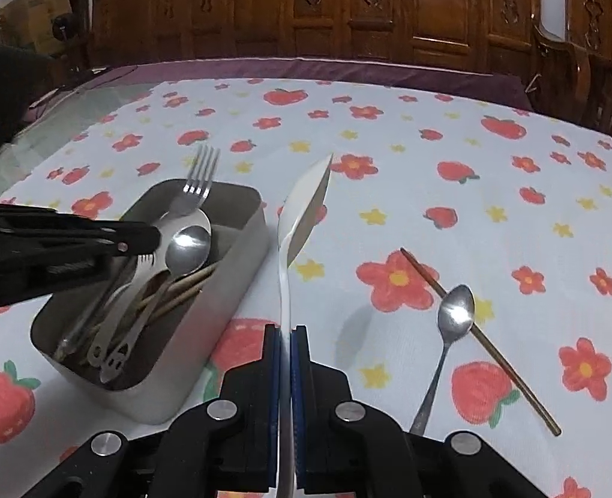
Of the small steel spoon at [449, 340] and the white ladle spoon at [302, 217], is the latter farther from the camera? Write 1 for yes and 0 for no.
0
Give me the depth of point [402, 201]. I need it in inches.
15.1
Estimate the camera's range to point [98, 447]. I need it in inches.
2.4
Point [423, 202] and point [254, 171]: which of them is farther from the lens?
point [254, 171]
Find the depth of point [531, 17]. I need it in inches.
35.0
depth of point [308, 1]
I need it in inches.
45.7
